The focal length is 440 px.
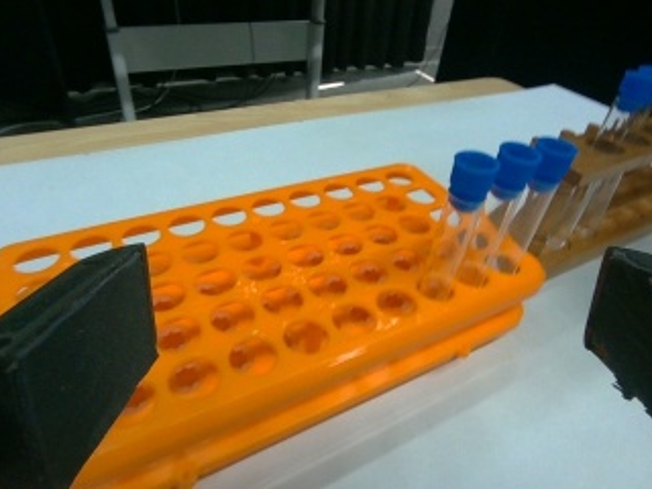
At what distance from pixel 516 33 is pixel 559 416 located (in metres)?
1.320

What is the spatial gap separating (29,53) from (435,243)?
1.648m

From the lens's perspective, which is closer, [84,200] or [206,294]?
[206,294]

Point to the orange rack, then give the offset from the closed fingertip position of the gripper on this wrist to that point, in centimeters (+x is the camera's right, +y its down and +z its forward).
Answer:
(243, 306), offset (-4.5, 1.9, 7.5)

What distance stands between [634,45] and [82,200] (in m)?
1.174

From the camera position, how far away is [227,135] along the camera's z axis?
415 millimetres

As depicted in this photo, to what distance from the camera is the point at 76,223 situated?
297 mm

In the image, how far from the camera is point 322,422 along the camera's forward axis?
20.1cm

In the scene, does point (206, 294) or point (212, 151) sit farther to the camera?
point (212, 151)

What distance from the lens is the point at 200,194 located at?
336 mm

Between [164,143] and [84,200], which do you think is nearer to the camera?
[84,200]

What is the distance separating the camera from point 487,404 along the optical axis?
0.707 feet

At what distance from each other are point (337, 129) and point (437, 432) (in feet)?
1.054

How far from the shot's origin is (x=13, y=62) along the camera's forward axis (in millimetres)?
1426

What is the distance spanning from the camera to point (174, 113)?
6.132ft

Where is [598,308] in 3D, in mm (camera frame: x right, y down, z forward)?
(51, 12, 83)

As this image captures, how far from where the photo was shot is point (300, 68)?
2.263m

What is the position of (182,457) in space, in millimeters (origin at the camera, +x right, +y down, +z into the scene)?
(-52, 77, 159)
